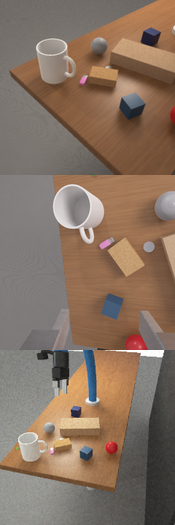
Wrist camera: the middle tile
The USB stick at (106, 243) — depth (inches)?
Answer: About 15.2 inches
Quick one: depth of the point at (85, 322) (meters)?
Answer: About 0.466 meters
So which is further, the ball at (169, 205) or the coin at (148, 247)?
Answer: The coin
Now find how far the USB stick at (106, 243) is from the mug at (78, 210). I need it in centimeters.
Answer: About 11.3 centimeters
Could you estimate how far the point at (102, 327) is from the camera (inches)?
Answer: About 17.7 inches
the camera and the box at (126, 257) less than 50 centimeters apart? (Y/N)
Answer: Y
